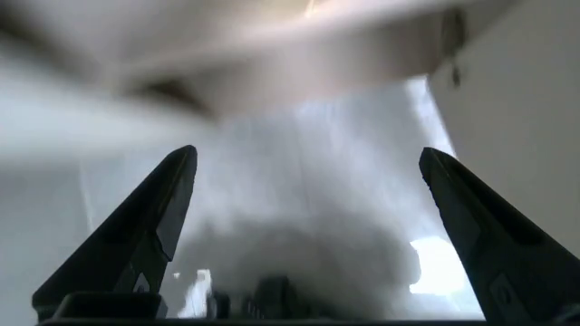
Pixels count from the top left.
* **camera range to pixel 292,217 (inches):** 27.3
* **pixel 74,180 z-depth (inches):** 29.1
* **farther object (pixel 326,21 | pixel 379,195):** pixel 379,195
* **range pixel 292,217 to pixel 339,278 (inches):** 6.8
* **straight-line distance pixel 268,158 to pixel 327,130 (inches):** 6.0
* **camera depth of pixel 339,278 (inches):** 26.5
